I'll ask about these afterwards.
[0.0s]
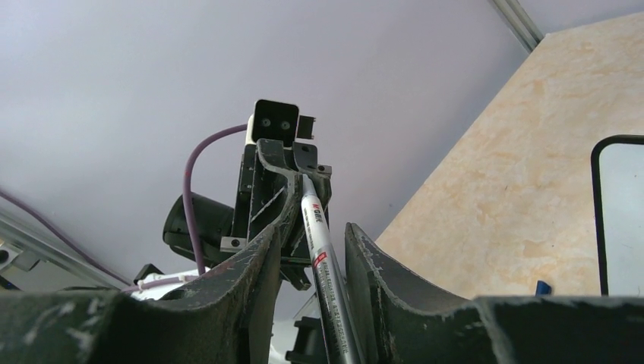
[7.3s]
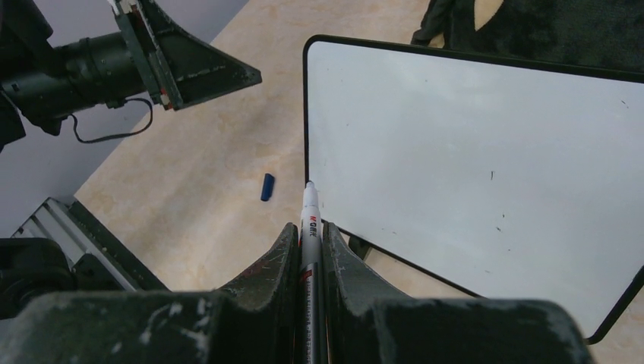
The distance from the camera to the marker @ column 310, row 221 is 13.9 cm.
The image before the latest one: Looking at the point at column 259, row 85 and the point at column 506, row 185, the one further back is the point at column 259, row 85.
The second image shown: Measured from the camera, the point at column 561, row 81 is 19.9 cm away.
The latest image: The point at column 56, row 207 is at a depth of 62.1 cm.
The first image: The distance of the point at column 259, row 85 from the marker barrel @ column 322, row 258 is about 61.7 cm.
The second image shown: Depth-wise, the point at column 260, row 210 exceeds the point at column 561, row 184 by 24.3 cm.
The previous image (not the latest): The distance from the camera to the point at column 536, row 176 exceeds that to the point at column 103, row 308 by 48.1 cm.
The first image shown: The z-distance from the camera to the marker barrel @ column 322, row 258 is 12.5 cm.
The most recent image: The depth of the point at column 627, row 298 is 22.7 cm.
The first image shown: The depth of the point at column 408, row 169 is 79.8 cm.
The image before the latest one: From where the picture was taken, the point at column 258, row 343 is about 8.7 cm away.
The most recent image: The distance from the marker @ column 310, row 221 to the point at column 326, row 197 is 24.2 cm.
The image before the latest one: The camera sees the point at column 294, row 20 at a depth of 66.7 cm.
